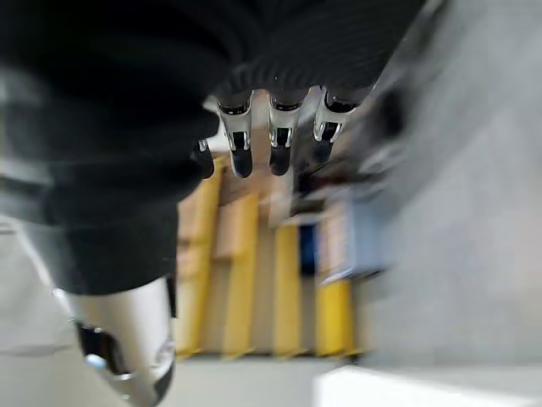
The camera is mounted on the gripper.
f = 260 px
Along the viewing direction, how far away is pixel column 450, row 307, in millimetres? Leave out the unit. 998
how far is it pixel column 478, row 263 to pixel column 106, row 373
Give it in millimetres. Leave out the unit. 1106
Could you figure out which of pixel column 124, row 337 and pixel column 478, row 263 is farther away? pixel column 478, row 263
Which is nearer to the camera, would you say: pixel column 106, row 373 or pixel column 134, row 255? pixel column 134, row 255
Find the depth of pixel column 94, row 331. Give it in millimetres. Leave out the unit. 130
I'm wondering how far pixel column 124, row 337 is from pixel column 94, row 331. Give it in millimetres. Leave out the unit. 15
